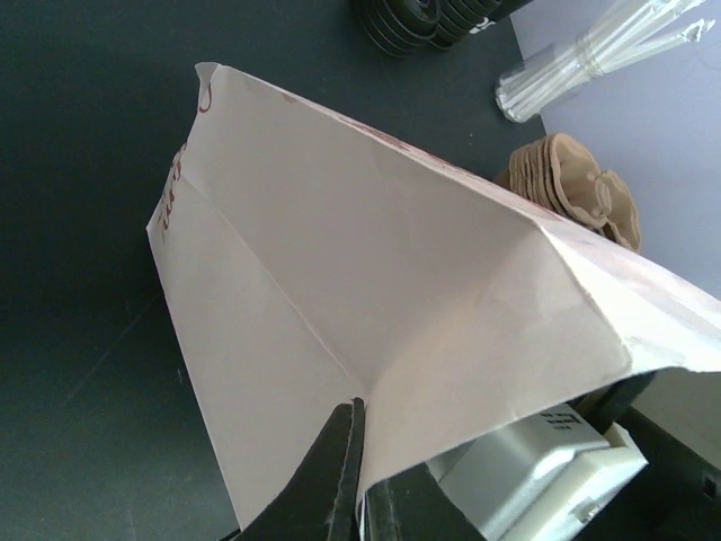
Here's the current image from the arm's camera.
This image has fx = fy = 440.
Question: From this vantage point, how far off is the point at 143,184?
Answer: 10.9in

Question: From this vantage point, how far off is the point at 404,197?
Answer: 3.9in

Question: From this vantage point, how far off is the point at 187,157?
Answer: 8.4in

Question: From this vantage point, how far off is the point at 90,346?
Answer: 9.5in

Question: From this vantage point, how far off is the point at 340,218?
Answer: 4.7in

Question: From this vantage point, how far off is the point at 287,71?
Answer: 14.7in

